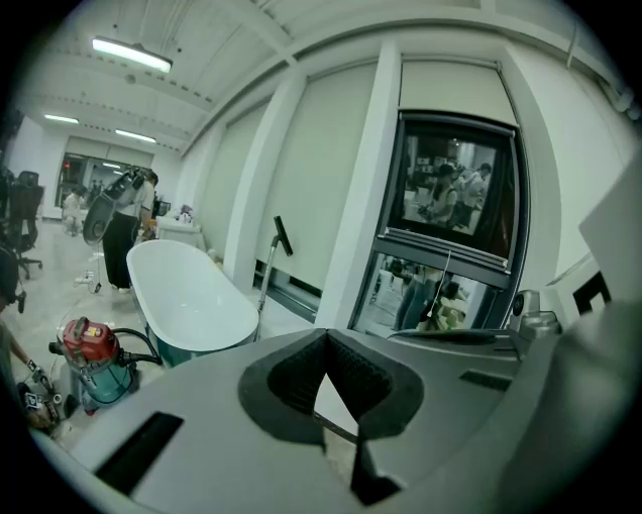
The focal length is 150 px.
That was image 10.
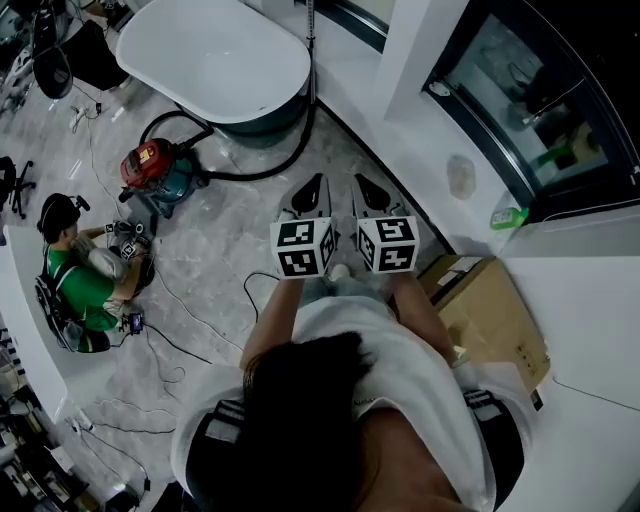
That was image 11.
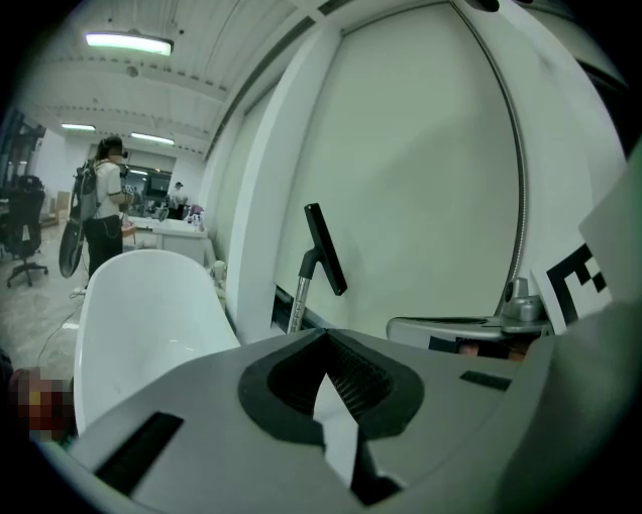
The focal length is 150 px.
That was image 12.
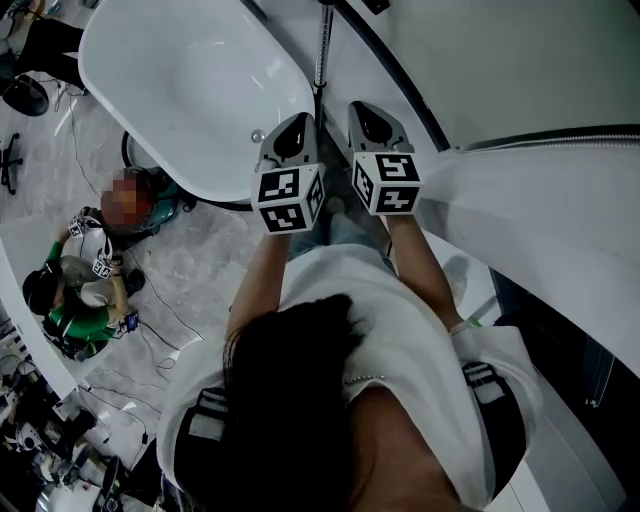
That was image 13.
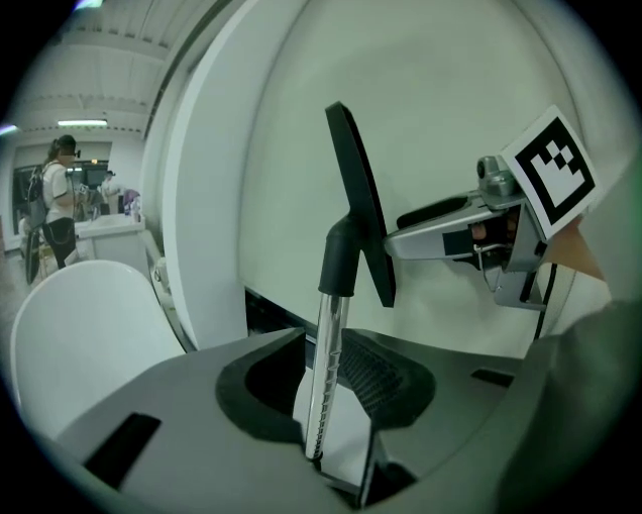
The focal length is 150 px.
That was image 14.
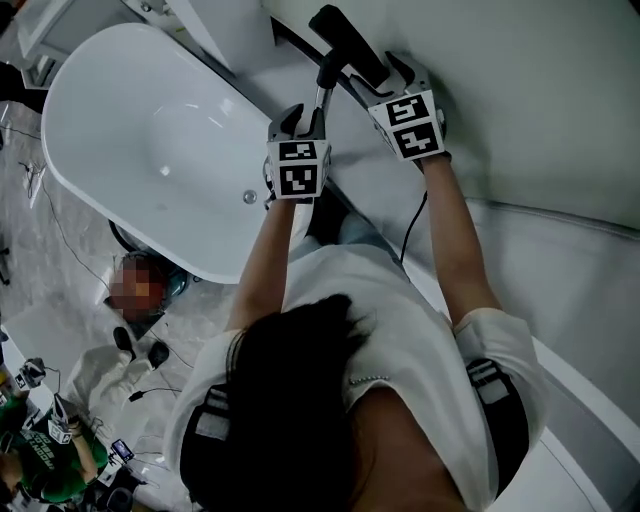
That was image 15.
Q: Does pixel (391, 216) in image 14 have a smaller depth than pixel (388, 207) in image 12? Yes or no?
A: yes
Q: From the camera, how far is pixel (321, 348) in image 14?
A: 14 cm
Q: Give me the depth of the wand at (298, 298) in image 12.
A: 38 cm
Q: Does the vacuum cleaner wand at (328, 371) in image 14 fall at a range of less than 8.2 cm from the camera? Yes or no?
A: no
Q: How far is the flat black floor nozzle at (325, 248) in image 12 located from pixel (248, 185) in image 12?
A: 50 cm
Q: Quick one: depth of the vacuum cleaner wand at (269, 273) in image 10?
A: 89 cm
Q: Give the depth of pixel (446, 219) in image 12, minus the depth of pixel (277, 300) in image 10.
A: -93 cm
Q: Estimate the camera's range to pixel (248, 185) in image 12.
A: 61 cm
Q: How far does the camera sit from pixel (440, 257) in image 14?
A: 10 cm
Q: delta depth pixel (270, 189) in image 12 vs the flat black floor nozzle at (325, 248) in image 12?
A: 21 cm
